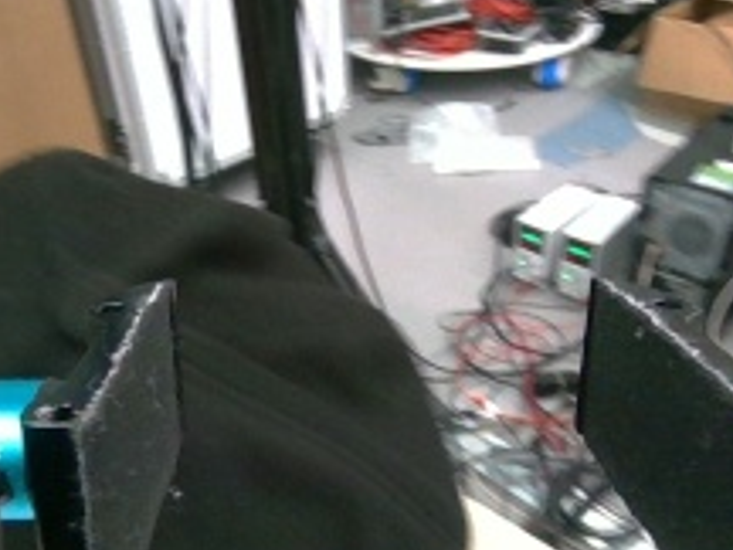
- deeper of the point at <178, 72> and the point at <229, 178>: point at <229, 178>
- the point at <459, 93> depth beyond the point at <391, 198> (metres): 0.59
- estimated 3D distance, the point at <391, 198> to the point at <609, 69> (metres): 1.20
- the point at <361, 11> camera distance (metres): 2.67
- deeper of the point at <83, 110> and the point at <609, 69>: point at <609, 69>
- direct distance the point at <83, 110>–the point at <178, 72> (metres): 0.76
